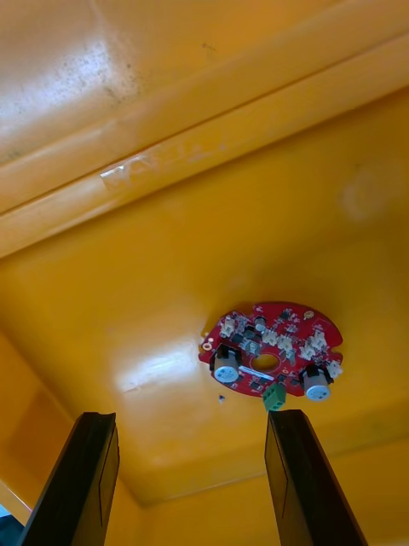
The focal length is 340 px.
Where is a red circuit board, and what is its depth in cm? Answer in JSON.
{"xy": [296, 338], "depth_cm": 21.6}
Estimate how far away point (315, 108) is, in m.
0.113
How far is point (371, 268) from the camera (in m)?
0.208
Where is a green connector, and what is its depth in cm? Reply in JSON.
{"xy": [274, 397], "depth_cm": 23.4}
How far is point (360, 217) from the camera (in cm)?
19.5
